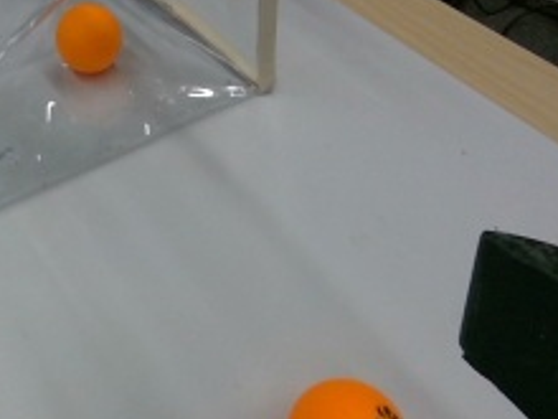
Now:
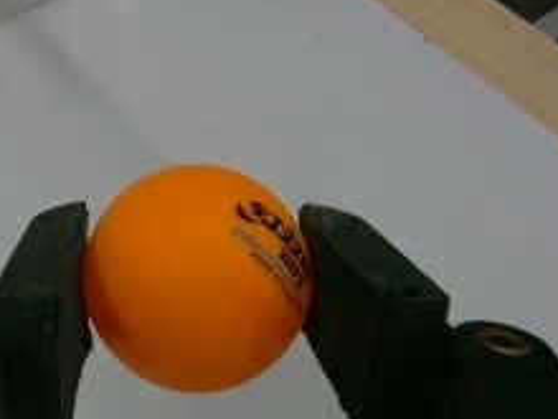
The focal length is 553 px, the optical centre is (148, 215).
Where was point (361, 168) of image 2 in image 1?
hidden
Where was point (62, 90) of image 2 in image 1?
[221, 197]
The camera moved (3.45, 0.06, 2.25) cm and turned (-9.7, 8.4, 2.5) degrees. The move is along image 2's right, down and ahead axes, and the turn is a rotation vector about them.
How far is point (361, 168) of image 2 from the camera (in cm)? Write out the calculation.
Same point in image 1: hidden, so can't triangulate
Depth ~ 25.0 cm
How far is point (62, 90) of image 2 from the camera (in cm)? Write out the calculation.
Same point in image 1: (221, 197)
Lens distortion: small
With the camera's turn undone = (221, 197) rotated by (9.7, -8.4, -2.5) degrees = (137, 101)
Shift in x = 137 - 62 = 75 px
Pixels from centre = 137 - 148 = -11 px
Depth = (focal length * move right - pixels from centre * move ahead) / shift = (553 * 3.45 - (-11) * 2.25) / 75 = (1907.85 - (-24.75)) / 75 = 1932.6 / 75 = 25.8 cm
